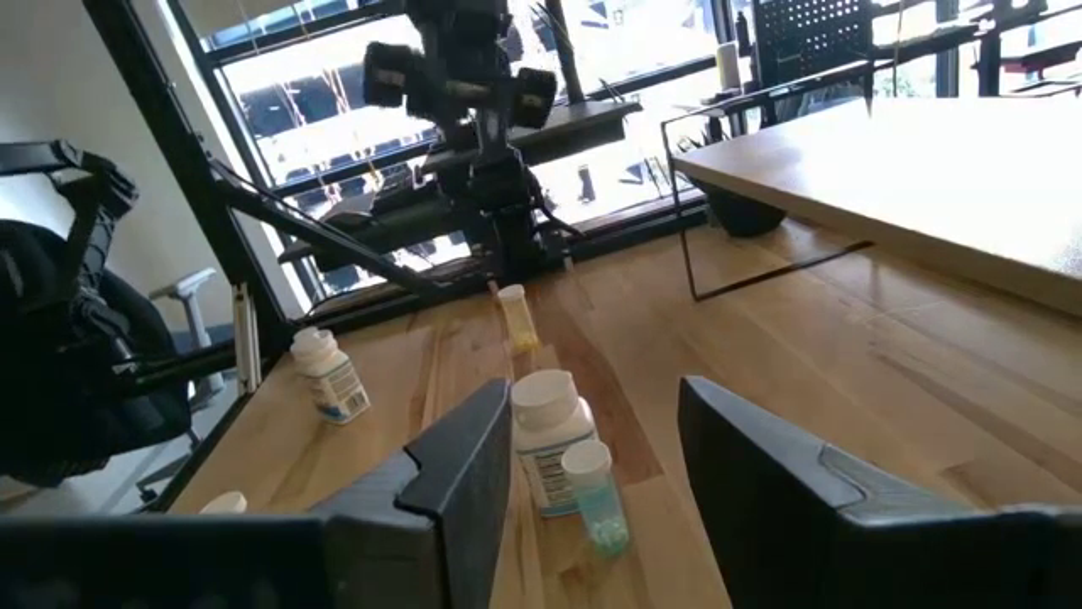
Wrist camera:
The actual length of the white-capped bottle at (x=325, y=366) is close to 0.096 meters.
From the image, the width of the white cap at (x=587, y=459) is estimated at 0.026 meters.
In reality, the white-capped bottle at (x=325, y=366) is 0.040 meters wide.
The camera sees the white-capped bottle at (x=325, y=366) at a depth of 0.502 meters.
